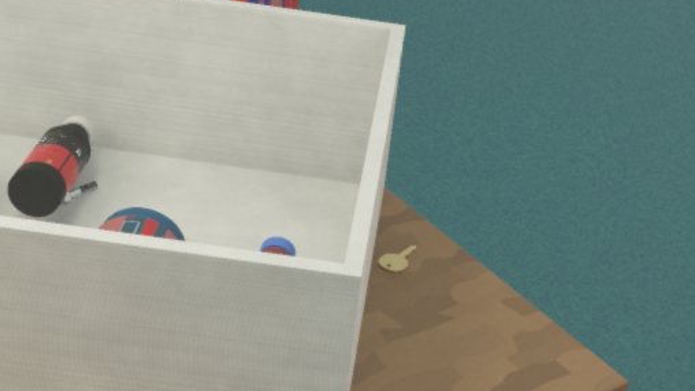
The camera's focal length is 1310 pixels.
Camera-to-bottle at pixel (51, 168) range in cm? Number only.

113.0

Has the key at pixel (396, 261) got more than 200cm of space between it and the camera?

Nope.

what is distance between point (169, 62) and the key at pixel (396, 261)
I need it in cm. Number only.

28.1

Check: point (396, 225) nearer than 57cm to camera?

Nope.

What's the distance from my viewpoint to point (169, 62) in cm? Number only.

122.2

Distance from point (19, 191) to the bottle at pixel (51, 168) in cm? Number only.

3.3

is point (556, 275) behind point (220, 29) depth-wise

Yep.

depth of point (19, 191)
I need it in cm. Number only.

113.0

